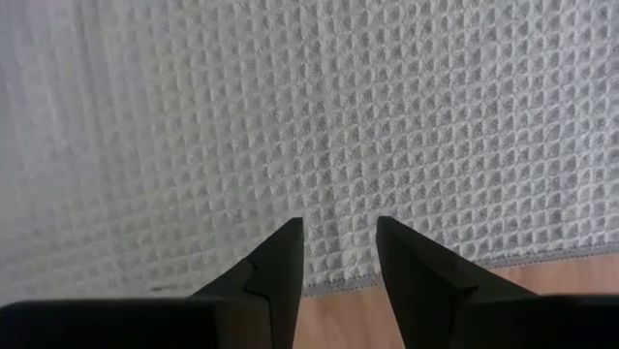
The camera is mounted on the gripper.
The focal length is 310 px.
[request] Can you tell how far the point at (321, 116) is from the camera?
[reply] 129 millimetres
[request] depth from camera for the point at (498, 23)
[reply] 125 millimetres
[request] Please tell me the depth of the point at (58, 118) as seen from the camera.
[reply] 132 millimetres
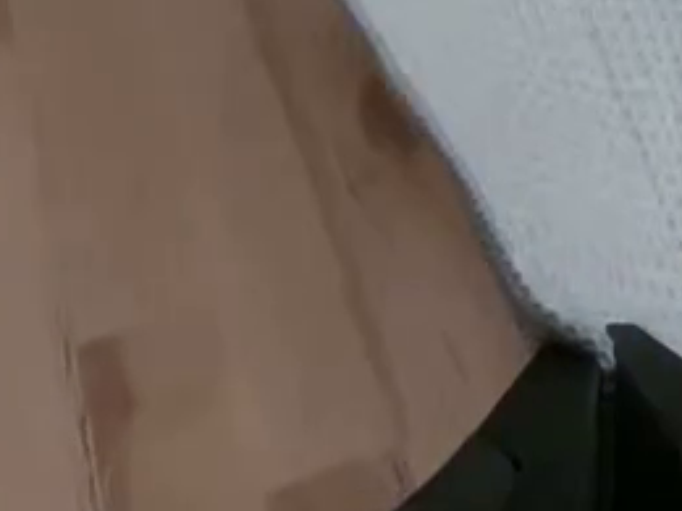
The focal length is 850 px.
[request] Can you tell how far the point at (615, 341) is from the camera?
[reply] 94 millimetres
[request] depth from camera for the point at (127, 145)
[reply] 293 millimetres
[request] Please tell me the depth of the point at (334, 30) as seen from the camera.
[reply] 286 millimetres
